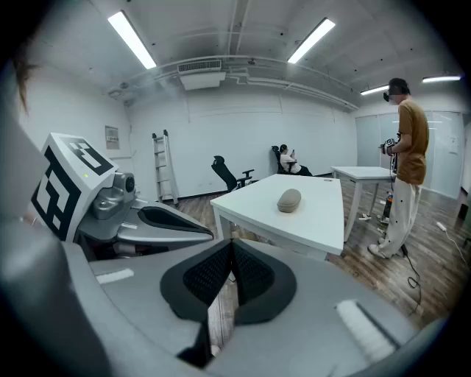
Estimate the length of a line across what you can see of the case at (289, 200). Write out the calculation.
Real size ≈ 7.5 cm
Edges: (280, 197), (298, 204)
Size in the image = √((298 - 280)² + (204 - 197)²) = 19 px
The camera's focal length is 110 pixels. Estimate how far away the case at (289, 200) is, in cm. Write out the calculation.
Distance from the camera = focal length · real size / size in the image = 110 · 7.5 / 19 = 43.4 cm
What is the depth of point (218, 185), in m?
2.906
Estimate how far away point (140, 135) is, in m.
2.321
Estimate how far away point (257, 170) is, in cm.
293.9
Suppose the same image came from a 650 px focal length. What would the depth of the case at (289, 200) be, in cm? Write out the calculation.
Distance from the camera = focal length · real size / size in the image = 650 · 7.5 / 19 = 256.6 cm
